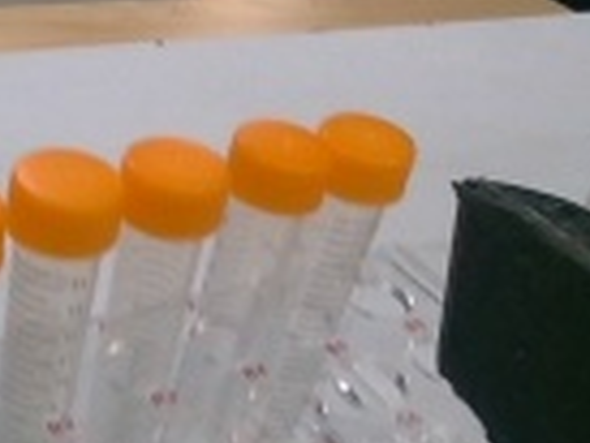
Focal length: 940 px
The distance from the camera to the tubes located at 170,204 is 169 millimeters.
The straight-line distance between the surface at 329,427 and the surface at 157,208 is 68 millimeters.
When the surface at 15,53 and the surface at 329,427 are compared by camera distance, the farther is the surface at 15,53.
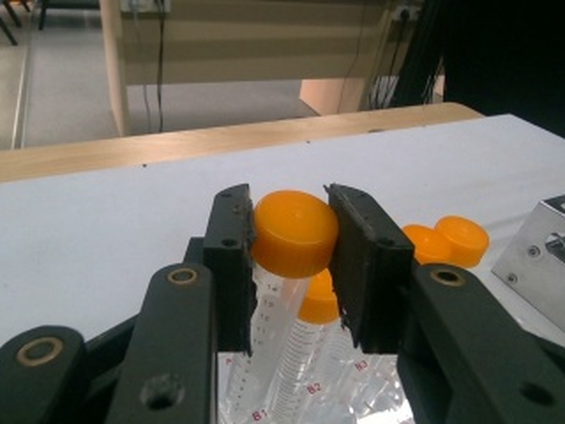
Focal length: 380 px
The distance from the camera to the surface at 530,262 is 304 millimeters.
The straight-line distance between the end tube located at 293,235 and the surface at 175,23 is 1496 millimeters.
When the end tube located at 293,235 and the surface at 30,154 are compared by camera distance, the farther is the surface at 30,154.
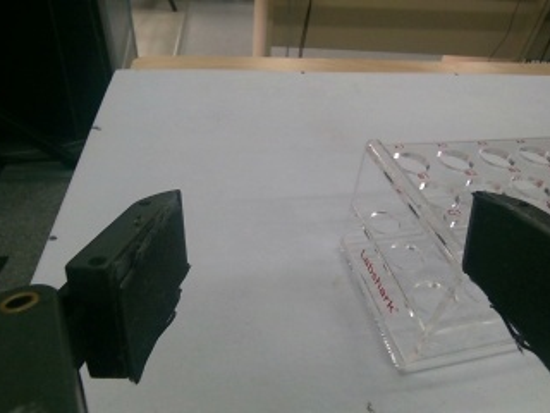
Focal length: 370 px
The distance from the camera to the surface at 143,178 is 256 millimeters.
The straight-line distance between the surface at 334,47 and the surface at 140,246 is 1646 millimeters.
When the surface at 250,23 and the surface at 435,219 are compared by camera distance, the farther is the surface at 250,23.
